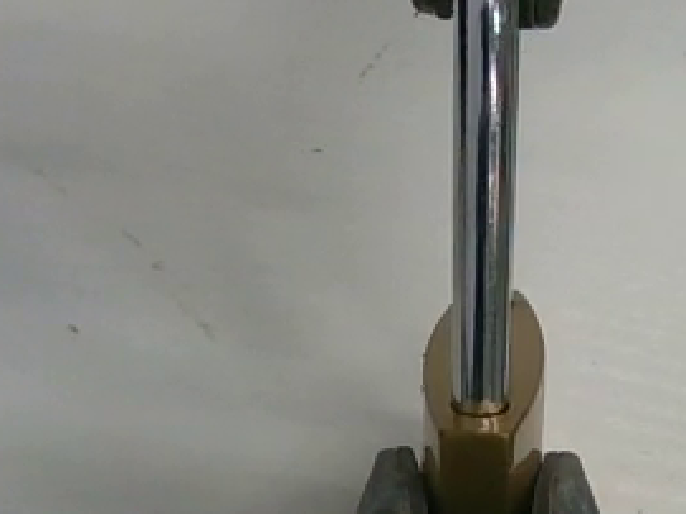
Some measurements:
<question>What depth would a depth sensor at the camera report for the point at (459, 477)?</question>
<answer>From the lens, the point at (459, 477) is about 0.114m away.</answer>
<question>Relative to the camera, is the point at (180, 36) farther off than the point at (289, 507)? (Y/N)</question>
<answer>Y</answer>
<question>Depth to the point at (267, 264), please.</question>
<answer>The image puts the point at (267, 264) at a depth of 0.208m.</answer>
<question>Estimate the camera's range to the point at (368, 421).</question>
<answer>The distance from the camera to the point at (368, 421) is 0.186m.</answer>
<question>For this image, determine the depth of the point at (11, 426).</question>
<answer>The point at (11, 426) lies at roughly 0.186m from the camera.</answer>
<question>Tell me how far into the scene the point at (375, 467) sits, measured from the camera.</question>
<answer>Relative to the camera, the point at (375, 467) sits at a depth of 0.135m.</answer>
